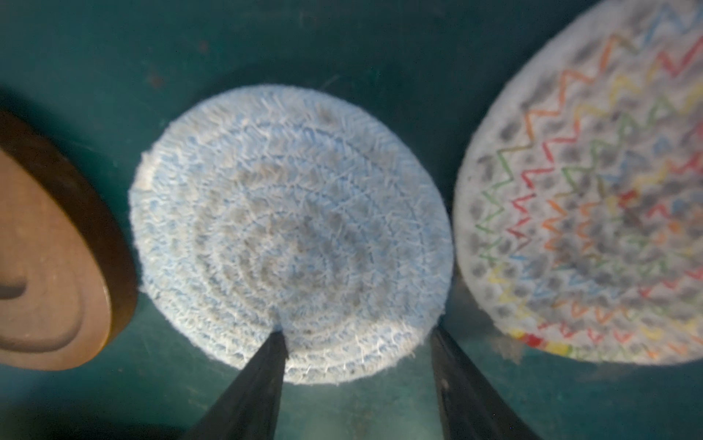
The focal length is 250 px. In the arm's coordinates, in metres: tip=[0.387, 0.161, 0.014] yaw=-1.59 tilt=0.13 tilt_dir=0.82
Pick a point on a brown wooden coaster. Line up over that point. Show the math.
Brown wooden coaster: pixel (67, 266)
Where the gripper would land: (350, 344)
Gap right in the picture ≈ -0.099 m
Gap up in the picture ≈ 0.031 m
Picture right, in the arm's axes = (cos(yaw), sin(yaw)) = (cos(-1.59), sin(-1.59)) = (-0.019, -1.000)
Picture up, in the arm's axes = (-sin(yaw), cos(yaw)) = (1.000, -0.019)
Move = gap right · picture right + gap up · picture up = -0.099 · (-0.019, -1.000) + 0.031 · (1.000, -0.019) = (0.033, 0.098) m
New position = tip + move = (0.387, 0.161) + (0.033, 0.098) = (0.420, 0.259) m
Length of the move = √(0.033² + 0.098²) = 0.103 m
Already lined up (within 0.02 m)? 0.103 ≥ 0.02, so no
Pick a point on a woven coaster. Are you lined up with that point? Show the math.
Woven coaster: pixel (289, 217)
Where the gripper would land: (350, 344)
Gap right in the picture ≈ -0.018 m
Gap up in the picture ≈ 0.052 m
Picture right, in the arm's axes = (cos(yaw), sin(yaw)) = (cos(-1.59), sin(-1.59)) = (-0.019, -1.000)
Picture up, in the arm's axes = (-sin(yaw), cos(yaw)) = (1.000, -0.019)
Move = gap right · picture right + gap up · picture up = -0.018 · (-0.019, -1.000) + 0.052 · (1.000, -0.019) = (0.052, 0.017) m
New position = tip + move = (0.387, 0.161) + (0.052, 0.017) = (0.439, 0.178) m
Length of the move = √(0.052² + 0.017²) = 0.055 m
Lined up (within 0.02 m)? 0.055 ≥ 0.02, so no
